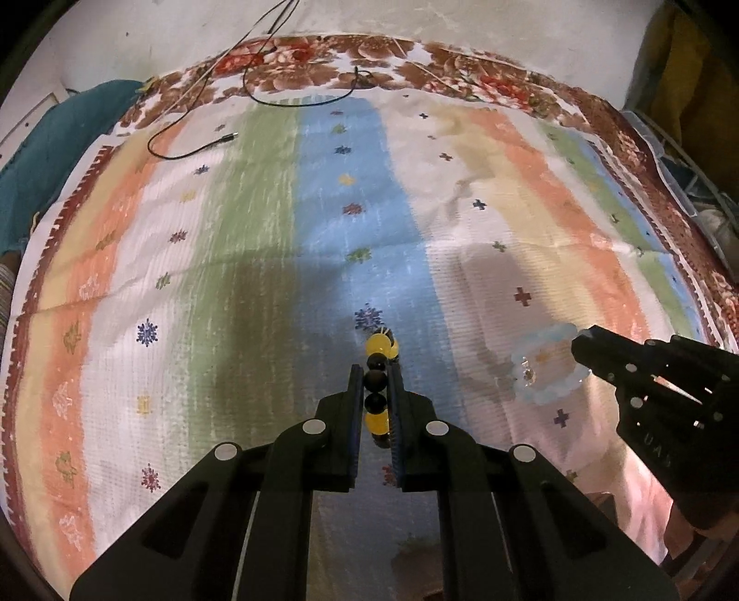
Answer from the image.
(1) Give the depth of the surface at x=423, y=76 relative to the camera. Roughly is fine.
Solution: 49 centimetres.
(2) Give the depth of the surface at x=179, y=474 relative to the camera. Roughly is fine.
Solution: 14 centimetres.
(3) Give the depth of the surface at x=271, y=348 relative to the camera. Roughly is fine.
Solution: 20 centimetres.
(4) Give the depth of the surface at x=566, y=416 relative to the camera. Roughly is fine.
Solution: 19 centimetres.
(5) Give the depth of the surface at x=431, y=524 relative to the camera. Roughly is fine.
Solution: 15 centimetres.
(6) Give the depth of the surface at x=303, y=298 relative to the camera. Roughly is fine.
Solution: 22 centimetres.
